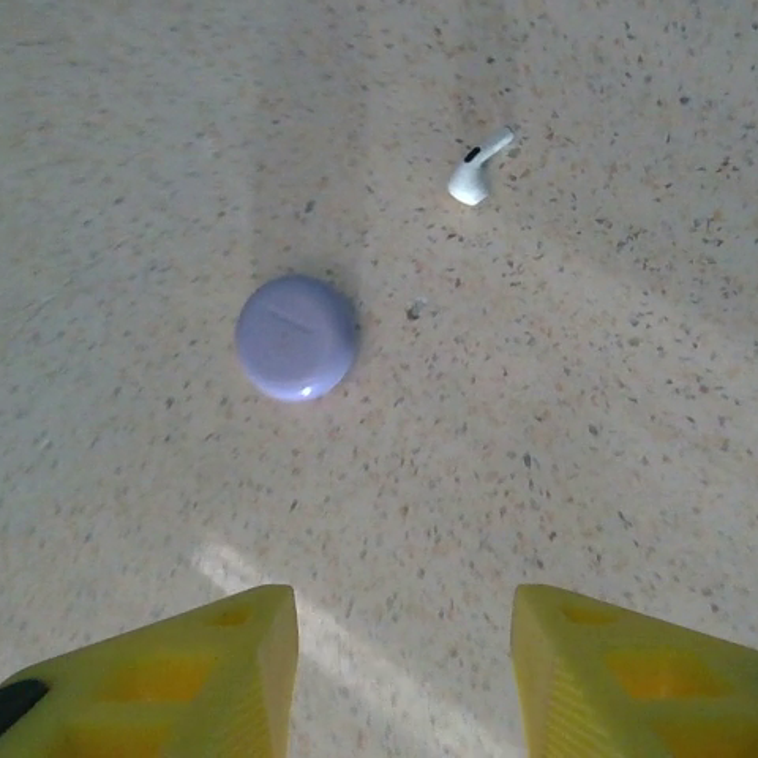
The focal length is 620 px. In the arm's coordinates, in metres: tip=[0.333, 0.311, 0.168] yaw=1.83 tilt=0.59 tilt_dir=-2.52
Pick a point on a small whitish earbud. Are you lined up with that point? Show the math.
Small whitish earbud: pixel (466, 185)
Going straight down, the gripper lands at: (492, 509)
Gap right in the picture: about -0.004 m
Gap up in the picture: about 0.121 m
Picture right, in the arm's axes = (cos(yaw), sin(yaw)) = (cos(1.83), sin(1.83)) = (-0.256, 0.967)
Picture up, in the arm's axes = (-sin(yaw), cos(yaw)) = (-0.967, -0.256)
Move = gap right * picture right + gap up * picture up = -0.004 * (-0.256, 0.967) + 0.121 * (-0.967, -0.256) = (-0.116, -0.035) m
New position = tip + move = (0.333, 0.311) + (-0.116, -0.035) = (0.217, 0.276) m
Distance to move = sqrt((-0.116)^2 + (-0.035)^2) = 0.121 m
Lined up (within 0.02 m)? 0.121 >= 0.02, so no
